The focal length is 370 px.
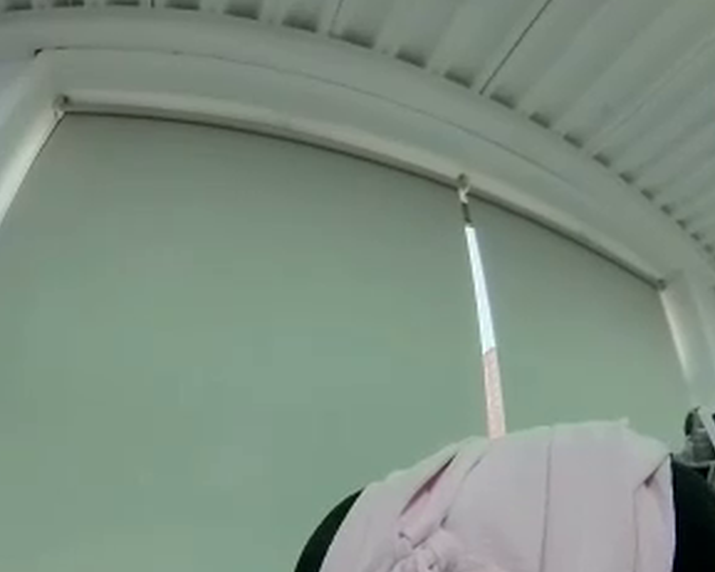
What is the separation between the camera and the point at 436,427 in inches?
44.99

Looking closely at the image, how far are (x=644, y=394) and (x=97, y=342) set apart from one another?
8.159 ft

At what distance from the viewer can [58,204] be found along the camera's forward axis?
1.087m

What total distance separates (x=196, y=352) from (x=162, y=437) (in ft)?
0.849

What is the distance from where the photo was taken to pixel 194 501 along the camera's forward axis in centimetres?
76.1

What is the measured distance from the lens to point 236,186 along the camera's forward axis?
54.30 inches

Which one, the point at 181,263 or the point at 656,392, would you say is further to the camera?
the point at 656,392

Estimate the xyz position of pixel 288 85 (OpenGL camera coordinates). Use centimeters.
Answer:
(-26.4, 84.2, -154.6)

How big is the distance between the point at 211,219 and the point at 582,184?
6.430 ft

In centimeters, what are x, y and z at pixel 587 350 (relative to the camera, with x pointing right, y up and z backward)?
(112.1, -25.3, -169.2)

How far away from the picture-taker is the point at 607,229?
215.4 centimetres

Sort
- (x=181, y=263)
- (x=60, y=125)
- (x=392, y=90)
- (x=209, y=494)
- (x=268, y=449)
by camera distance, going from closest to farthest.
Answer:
(x=209, y=494) → (x=268, y=449) → (x=181, y=263) → (x=60, y=125) → (x=392, y=90)

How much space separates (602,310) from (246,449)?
1.970 metres

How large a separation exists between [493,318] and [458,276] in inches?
8.67

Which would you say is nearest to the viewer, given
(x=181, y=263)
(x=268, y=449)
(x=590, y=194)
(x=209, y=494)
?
(x=209, y=494)

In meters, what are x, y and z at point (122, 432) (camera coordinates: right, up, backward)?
(-0.603, -0.343, -0.788)

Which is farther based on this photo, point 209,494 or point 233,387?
point 233,387

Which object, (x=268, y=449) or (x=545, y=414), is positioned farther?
(x=545, y=414)

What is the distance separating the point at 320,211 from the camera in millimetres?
1458

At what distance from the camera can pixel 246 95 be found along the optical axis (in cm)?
151.7

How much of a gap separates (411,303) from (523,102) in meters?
1.332

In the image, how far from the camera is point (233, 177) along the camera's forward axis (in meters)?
1.403

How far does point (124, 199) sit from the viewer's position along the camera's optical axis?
1.185 metres
